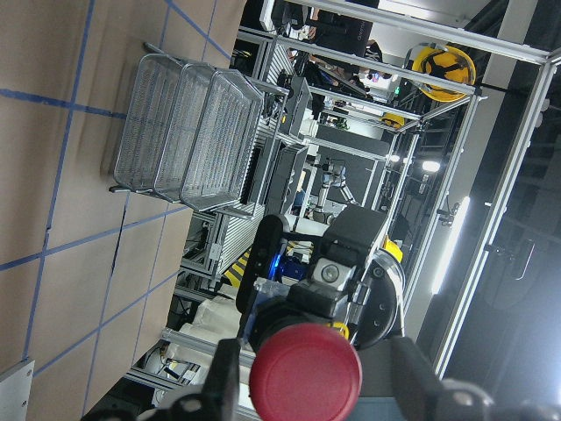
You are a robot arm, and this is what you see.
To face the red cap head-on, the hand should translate 0.3 cm to the left and 0.6 cm down.
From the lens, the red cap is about 16.2 cm away.
